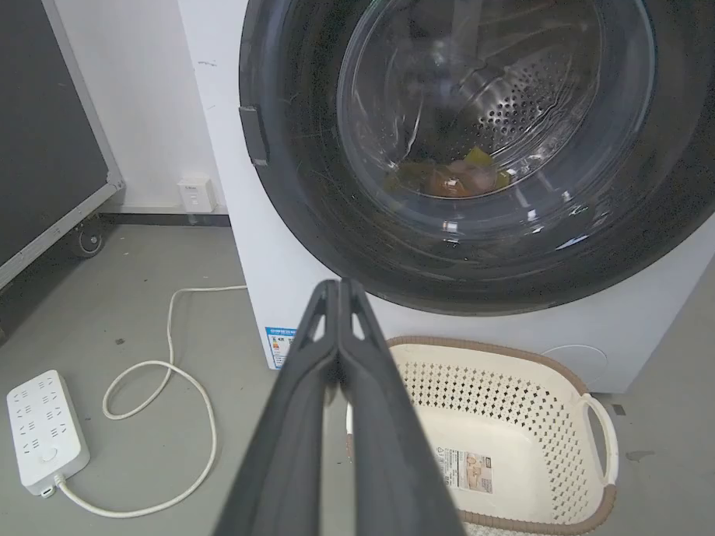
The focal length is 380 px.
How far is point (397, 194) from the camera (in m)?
0.486
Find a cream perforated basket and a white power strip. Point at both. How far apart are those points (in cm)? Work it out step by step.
Cream perforated basket: pixel (503, 403), depth ≈ 59.7 cm
White power strip: pixel (50, 448), depth ≈ 60.5 cm
Gap across the image ≈ 74.0 cm
Depth gap = 60.5 − 59.7 = 0.8 cm
Distance = √(gap across the image² + depth gap²) = √(74.0² + 0.8²) = 74.0 cm
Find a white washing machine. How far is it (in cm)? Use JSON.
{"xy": [492, 150], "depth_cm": 44.1}
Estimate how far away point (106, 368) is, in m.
0.773
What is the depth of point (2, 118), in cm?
76.8
